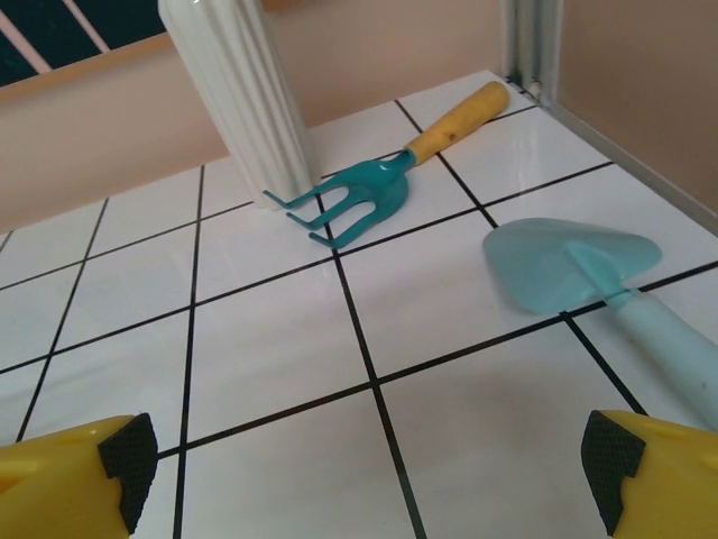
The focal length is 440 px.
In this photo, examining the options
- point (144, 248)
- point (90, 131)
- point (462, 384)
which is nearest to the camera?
point (462, 384)

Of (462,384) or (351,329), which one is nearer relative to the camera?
(462,384)

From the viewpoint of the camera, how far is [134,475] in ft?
0.282

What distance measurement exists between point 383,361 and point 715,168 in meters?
0.253

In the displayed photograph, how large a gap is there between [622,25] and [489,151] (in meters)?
0.137

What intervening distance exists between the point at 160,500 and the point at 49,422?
0.099m

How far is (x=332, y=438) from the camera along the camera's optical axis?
0.666 ft

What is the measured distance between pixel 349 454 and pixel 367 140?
0.906 ft

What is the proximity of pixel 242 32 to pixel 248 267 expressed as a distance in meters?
0.146

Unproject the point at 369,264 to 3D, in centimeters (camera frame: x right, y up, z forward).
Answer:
(0.7, 0.6, 27.8)

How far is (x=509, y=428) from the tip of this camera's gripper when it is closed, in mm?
117

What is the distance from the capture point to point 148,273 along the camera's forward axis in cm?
32.8

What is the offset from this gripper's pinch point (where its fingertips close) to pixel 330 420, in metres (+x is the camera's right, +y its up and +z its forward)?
(-0.015, -0.035, 0.116)

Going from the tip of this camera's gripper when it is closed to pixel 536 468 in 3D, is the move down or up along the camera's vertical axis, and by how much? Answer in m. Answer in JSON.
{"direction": "down", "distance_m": 0.042}

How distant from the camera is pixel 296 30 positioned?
1.307 feet

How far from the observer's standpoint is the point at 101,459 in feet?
0.250

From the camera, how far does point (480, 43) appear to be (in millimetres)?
432

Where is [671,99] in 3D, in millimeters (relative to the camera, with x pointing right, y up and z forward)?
(218, 122, 305)

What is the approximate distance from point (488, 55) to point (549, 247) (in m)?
0.300

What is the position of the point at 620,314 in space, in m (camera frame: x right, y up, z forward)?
(0.114, -0.018, 0.190)

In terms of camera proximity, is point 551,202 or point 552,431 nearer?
point 552,431

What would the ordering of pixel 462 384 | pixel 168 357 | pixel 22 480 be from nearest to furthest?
pixel 22 480 < pixel 462 384 < pixel 168 357

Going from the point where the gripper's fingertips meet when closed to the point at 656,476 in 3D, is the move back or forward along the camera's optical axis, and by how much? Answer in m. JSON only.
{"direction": "back", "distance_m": 0.022}

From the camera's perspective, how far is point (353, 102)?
0.445 meters

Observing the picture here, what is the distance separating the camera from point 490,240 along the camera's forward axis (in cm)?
26.0

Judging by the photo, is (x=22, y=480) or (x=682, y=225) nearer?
(x=22, y=480)

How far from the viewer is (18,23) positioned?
0.356 metres
